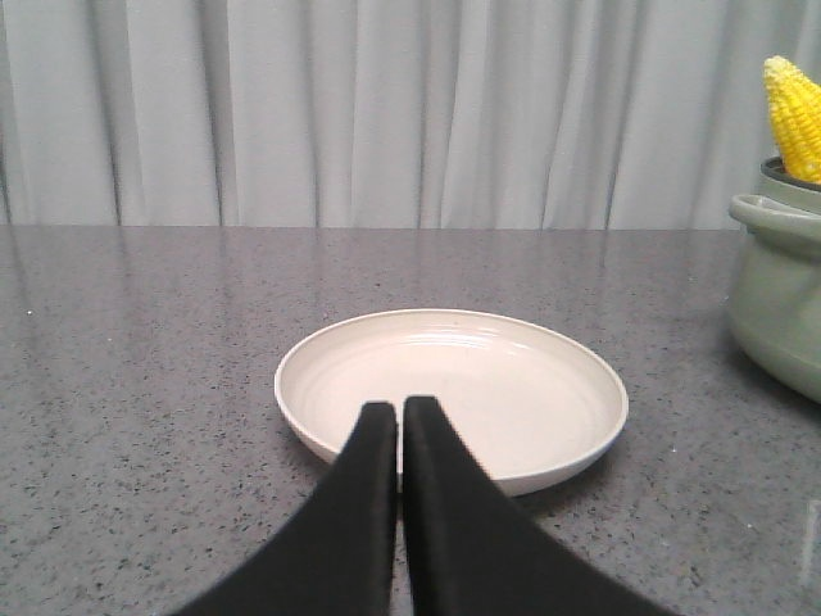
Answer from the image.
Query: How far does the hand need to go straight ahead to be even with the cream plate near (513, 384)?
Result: about 246mm
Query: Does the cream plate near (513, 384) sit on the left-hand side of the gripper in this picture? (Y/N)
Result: N
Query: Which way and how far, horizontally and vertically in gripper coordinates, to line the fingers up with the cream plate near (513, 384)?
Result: right by 78mm, down by 136mm
